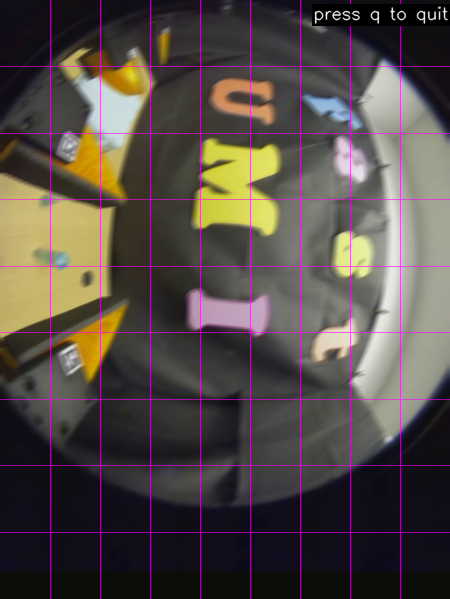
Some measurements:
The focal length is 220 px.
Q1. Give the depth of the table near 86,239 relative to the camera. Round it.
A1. 53 cm

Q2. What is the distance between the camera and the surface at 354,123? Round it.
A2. 61 cm

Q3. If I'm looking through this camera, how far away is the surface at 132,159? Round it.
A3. 63 cm

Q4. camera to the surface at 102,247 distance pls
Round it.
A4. 64 cm

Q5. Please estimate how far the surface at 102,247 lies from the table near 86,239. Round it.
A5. 11 cm

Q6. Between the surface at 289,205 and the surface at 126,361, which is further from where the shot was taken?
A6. The surface at 126,361

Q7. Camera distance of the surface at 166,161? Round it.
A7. 63 cm

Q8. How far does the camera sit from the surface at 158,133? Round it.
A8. 61 cm

